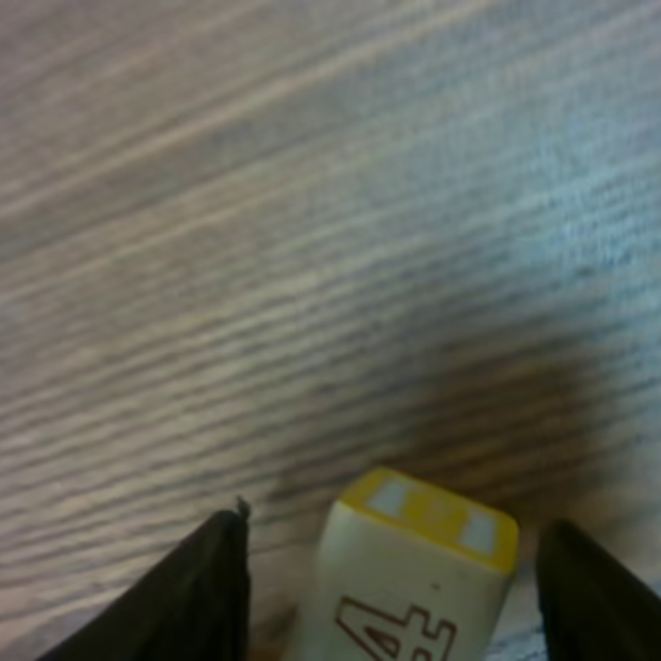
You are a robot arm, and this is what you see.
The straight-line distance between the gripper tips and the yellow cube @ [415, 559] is 7 mm.
